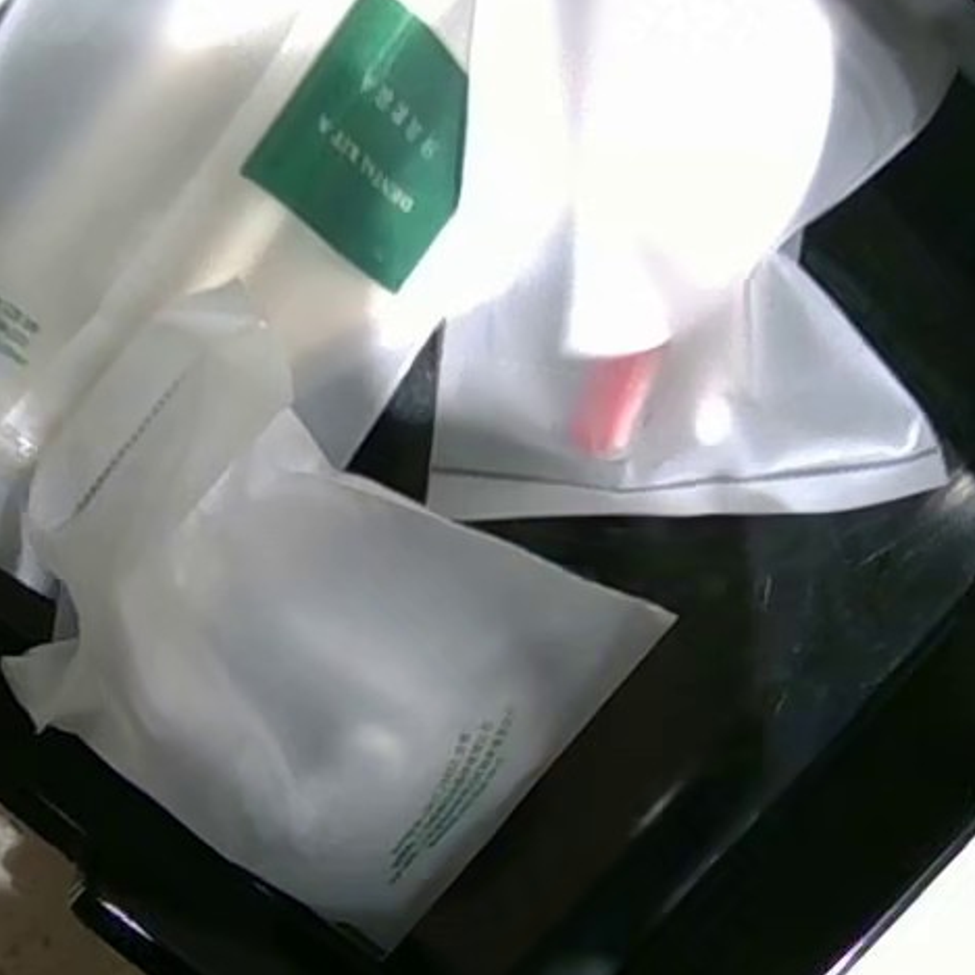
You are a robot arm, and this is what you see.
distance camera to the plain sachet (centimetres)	17.7
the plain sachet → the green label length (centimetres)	7.4
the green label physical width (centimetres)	2.5
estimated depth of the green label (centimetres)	17.3
